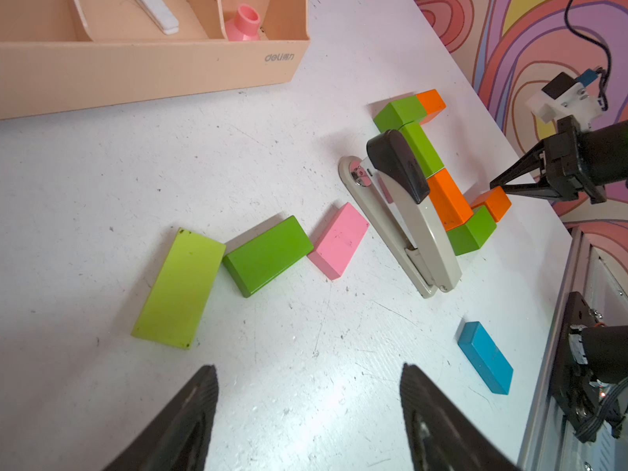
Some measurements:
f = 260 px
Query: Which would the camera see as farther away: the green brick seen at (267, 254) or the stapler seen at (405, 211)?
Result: stapler
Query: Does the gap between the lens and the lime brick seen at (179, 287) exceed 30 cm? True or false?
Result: False.
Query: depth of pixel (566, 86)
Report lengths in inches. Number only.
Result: 12.9
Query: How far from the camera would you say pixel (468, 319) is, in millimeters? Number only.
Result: 280
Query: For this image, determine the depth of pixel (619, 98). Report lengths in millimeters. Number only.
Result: 445
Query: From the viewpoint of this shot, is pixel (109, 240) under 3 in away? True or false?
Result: False.
